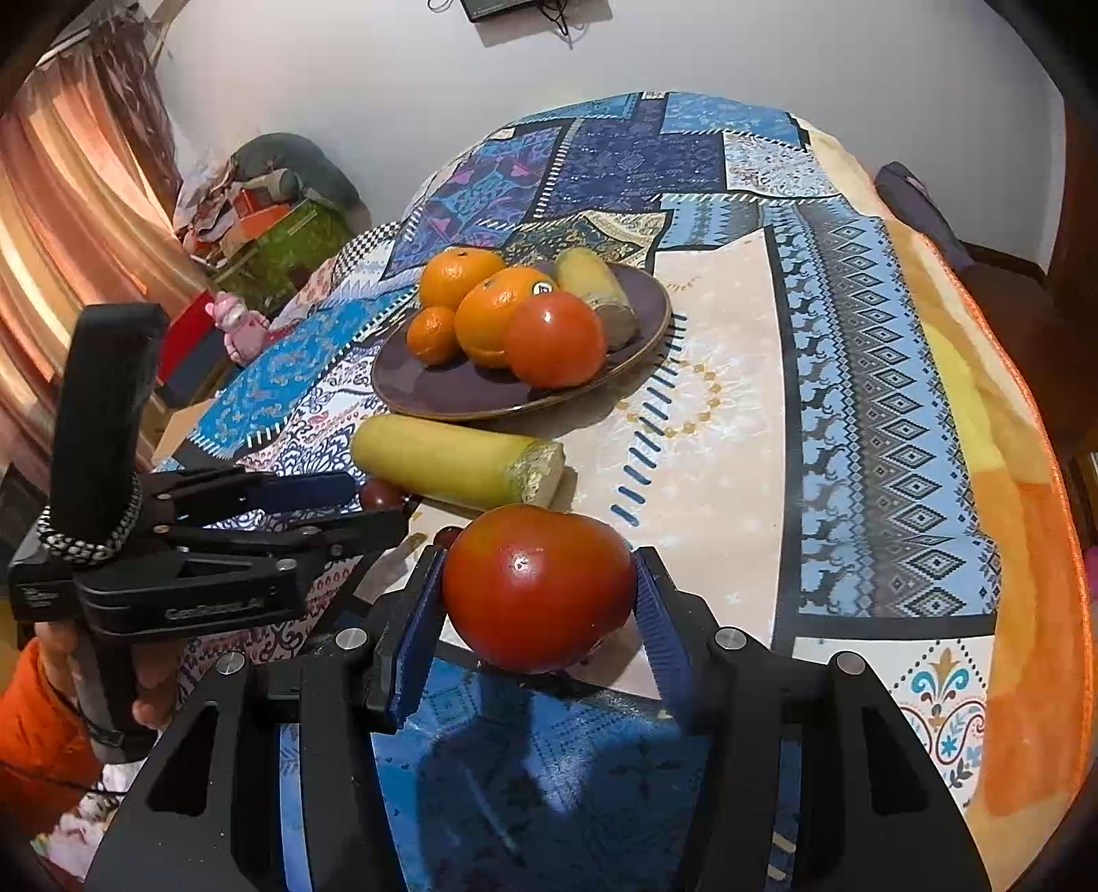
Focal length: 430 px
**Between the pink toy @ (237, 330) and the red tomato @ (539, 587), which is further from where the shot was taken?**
pink toy

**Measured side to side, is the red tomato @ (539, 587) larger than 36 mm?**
Yes

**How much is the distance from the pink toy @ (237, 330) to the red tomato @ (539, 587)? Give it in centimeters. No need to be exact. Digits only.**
110

